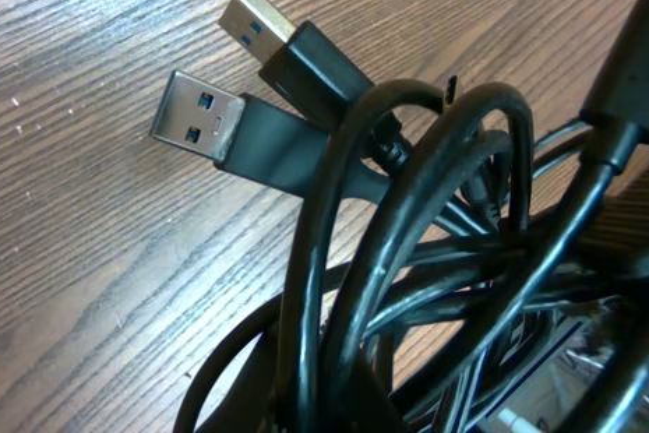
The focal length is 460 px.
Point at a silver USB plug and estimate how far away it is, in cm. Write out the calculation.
Position in the image: (198, 111)
Edge pixels: (160, 102), (233, 130)
Size in the image = √((233 - 160)² + (130 - 102)²) = 78 px
Physical size ≈ 1.2 cm
Depth = focal length × physical size / size in the image = 460 × 1.2 / 78 = 7.1 cm
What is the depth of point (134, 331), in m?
0.220
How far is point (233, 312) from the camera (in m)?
0.243
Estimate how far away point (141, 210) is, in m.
0.209
